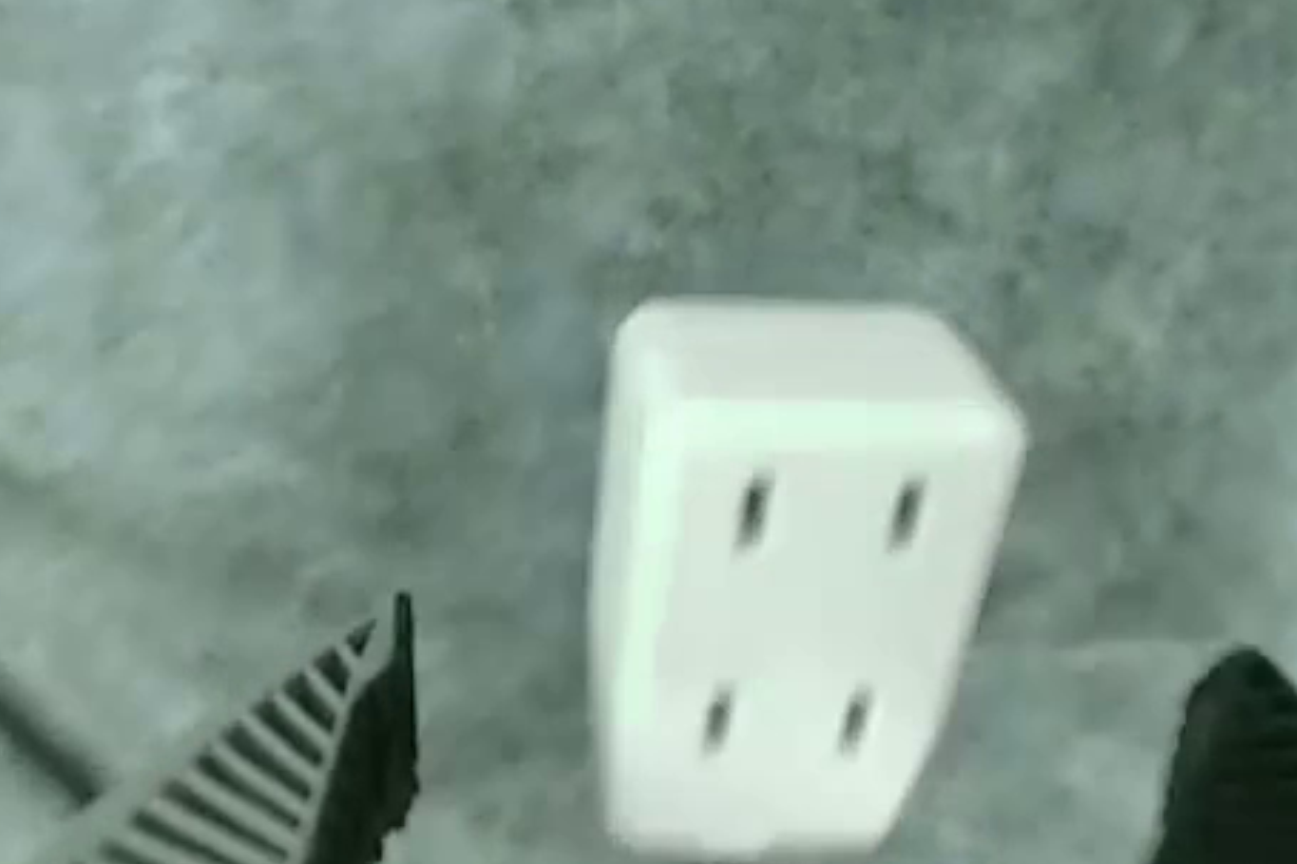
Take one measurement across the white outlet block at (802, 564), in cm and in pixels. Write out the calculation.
True size ≈ 4.9 cm
Edge pixels: (775, 851), (827, 306)
Size in pixels = √((827 - 775)² + (851 - 306)²) = 547 px
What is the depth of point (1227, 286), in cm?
11.8
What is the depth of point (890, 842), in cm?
14.0
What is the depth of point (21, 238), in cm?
11.0
